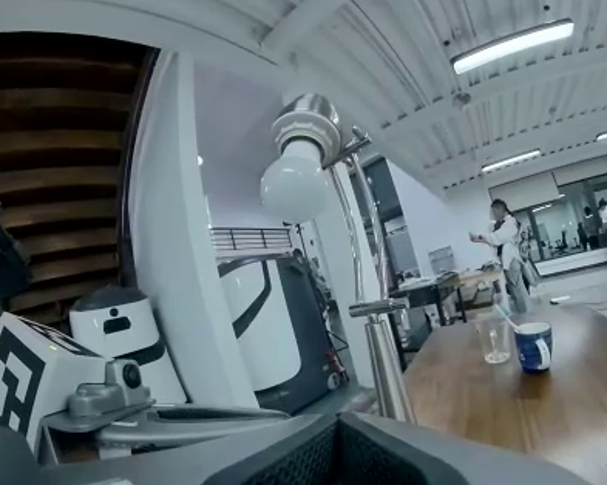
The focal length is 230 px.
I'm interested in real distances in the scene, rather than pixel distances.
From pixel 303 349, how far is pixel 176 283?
83.8cm

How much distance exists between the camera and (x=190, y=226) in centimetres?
99.4

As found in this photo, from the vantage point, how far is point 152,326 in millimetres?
1316

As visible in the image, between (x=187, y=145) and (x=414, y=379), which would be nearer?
(x=414, y=379)

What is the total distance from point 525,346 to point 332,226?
4.148 feet

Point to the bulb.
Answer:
(292, 183)

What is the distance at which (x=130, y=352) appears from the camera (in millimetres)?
1115

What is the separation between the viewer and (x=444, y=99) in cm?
233.2

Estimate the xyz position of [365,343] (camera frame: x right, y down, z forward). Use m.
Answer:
(0.378, 0.624, 1.313)

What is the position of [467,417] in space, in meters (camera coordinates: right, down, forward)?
(0.264, 0.278, 0.251)

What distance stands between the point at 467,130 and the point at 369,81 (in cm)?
201.3

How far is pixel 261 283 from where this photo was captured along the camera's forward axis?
1430mm

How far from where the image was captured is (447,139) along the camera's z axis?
3.238m

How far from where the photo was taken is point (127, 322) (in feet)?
3.879

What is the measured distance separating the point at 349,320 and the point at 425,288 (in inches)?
26.73

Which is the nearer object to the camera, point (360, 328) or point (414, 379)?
point (414, 379)

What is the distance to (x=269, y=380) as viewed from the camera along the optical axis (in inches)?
46.45

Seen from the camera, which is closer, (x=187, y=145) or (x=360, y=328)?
(x=187, y=145)
